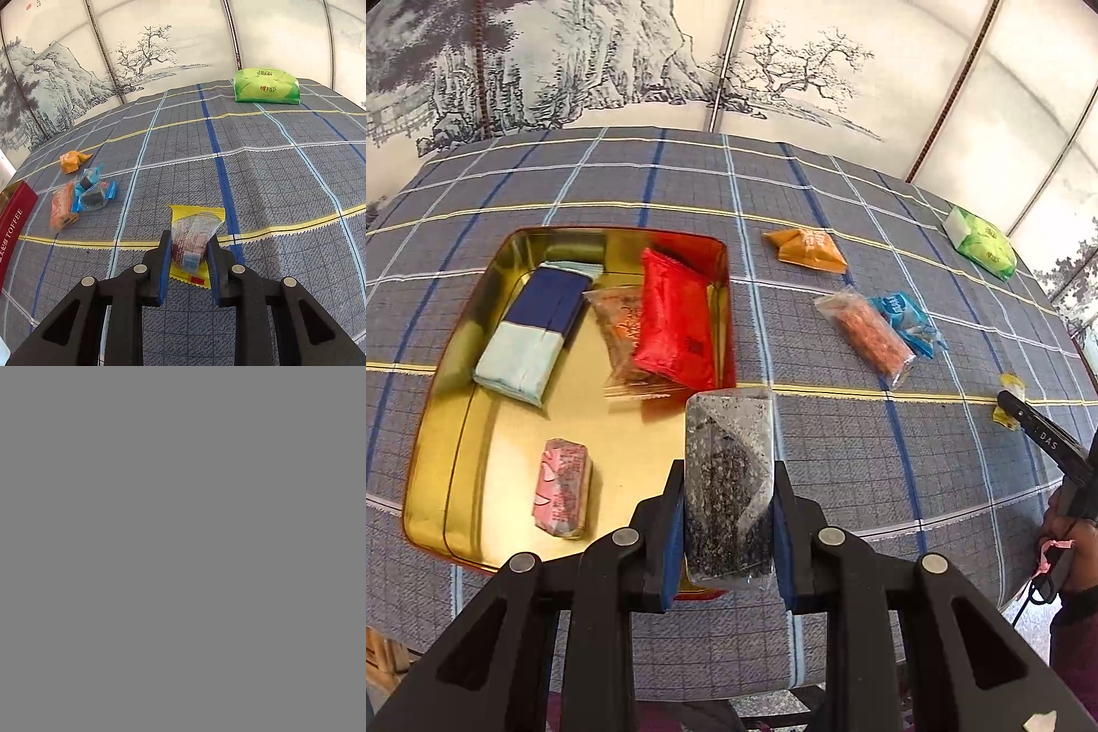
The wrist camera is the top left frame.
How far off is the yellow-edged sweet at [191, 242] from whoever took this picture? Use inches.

4.0 inches

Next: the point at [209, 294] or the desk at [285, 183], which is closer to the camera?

The point at [209, 294]

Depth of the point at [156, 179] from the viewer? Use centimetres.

19.6 centimetres

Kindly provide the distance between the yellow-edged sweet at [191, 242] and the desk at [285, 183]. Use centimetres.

11.1 centimetres

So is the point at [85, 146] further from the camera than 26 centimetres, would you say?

Yes

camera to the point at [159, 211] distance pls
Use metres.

0.162 metres

